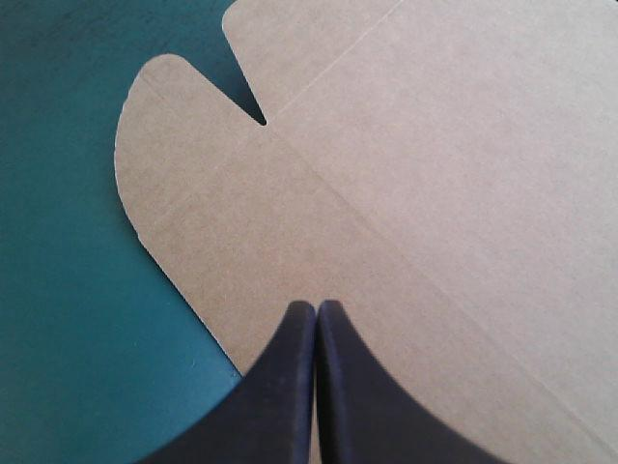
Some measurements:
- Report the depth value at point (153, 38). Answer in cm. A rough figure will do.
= 39
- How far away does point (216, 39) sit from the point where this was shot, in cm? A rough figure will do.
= 39
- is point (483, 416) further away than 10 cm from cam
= yes
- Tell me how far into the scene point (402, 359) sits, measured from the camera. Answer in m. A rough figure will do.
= 0.24
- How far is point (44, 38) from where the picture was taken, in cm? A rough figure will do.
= 39
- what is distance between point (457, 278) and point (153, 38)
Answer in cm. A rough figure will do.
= 30
